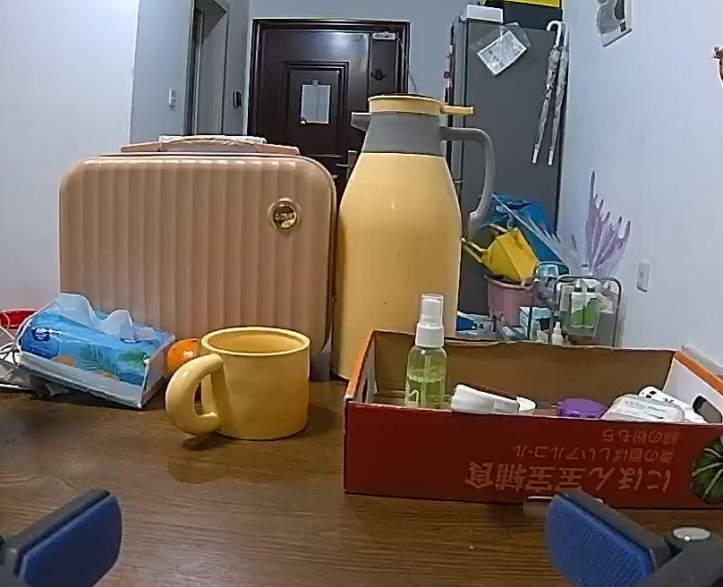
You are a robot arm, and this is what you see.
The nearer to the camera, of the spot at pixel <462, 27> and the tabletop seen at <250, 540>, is the tabletop seen at <250, 540>.
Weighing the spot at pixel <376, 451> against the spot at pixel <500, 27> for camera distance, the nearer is the spot at pixel <376, 451>.
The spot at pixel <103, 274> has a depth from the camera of 0.69 meters.
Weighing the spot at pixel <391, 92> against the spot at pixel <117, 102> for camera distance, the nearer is the spot at pixel <117, 102>.
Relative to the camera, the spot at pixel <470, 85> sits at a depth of 3.15 meters.
